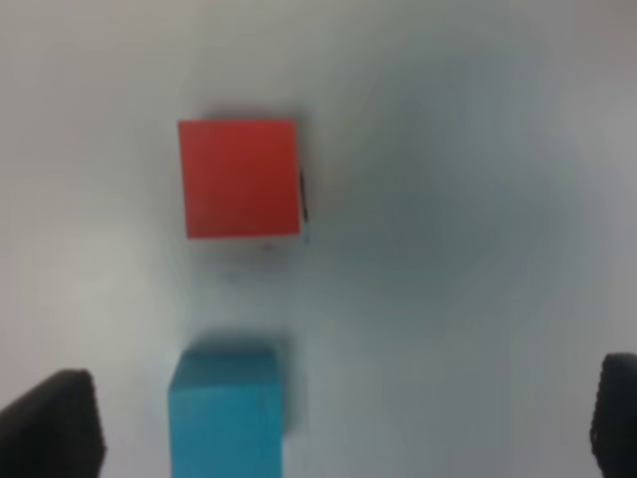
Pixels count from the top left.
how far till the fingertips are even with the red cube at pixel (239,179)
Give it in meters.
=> about 0.105 meters
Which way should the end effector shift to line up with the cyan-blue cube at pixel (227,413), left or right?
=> left
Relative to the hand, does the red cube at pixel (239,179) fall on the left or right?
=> left
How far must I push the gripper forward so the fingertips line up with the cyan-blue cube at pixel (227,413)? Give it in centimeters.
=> about 7.8 centimeters
